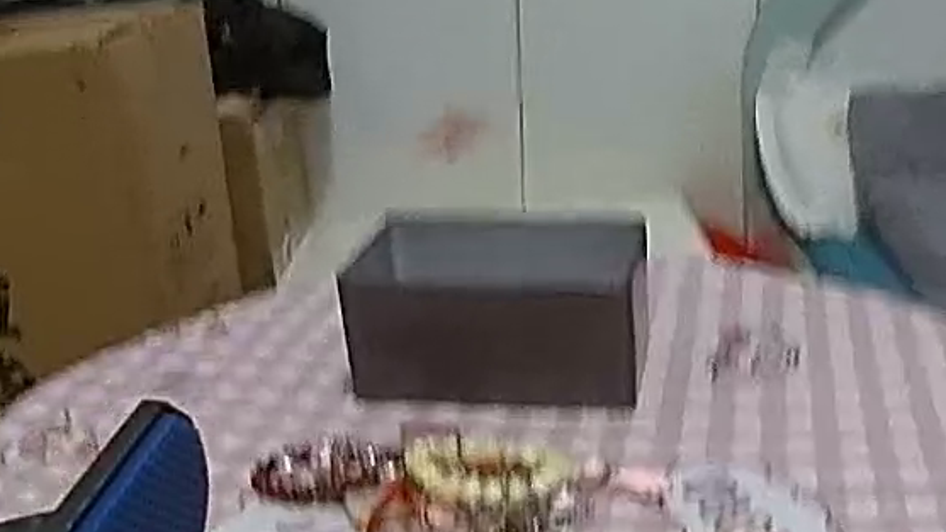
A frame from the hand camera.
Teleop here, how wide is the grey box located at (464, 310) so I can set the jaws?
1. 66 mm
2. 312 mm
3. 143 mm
3. 143 mm
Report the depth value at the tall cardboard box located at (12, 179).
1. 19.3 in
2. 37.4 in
2. 37.4 in
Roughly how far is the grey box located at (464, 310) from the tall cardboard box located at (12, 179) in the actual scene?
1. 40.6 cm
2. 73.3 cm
2. 73.3 cm
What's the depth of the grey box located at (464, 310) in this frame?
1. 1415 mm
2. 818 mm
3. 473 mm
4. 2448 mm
3. 473 mm
